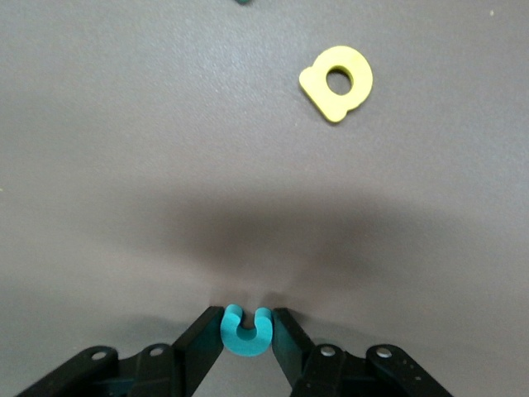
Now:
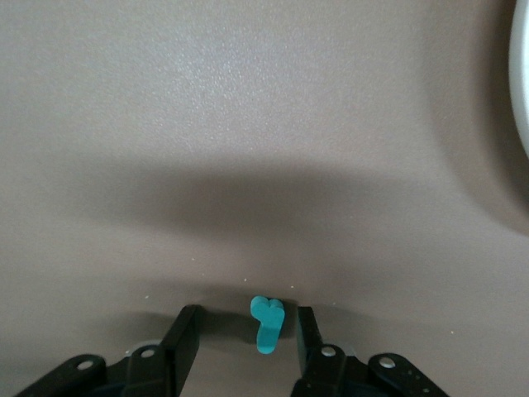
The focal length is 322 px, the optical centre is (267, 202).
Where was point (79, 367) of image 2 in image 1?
on the gripper
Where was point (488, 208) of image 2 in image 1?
out of view
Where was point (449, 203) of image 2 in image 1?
out of view
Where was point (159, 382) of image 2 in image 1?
on the gripper
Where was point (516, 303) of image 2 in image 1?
out of view
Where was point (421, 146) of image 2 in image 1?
out of view
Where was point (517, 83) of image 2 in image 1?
out of view
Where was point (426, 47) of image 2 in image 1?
out of view
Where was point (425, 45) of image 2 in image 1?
out of view
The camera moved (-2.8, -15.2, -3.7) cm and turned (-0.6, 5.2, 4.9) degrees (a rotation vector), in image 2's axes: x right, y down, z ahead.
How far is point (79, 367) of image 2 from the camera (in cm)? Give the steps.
Same point in image 1: it moves with the camera, so can't triangulate
Estimated depth ≈ 10.4 cm
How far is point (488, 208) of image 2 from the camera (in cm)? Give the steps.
Same point in image 1: out of view, so can't triangulate
Estimated depth ≈ 15.4 cm
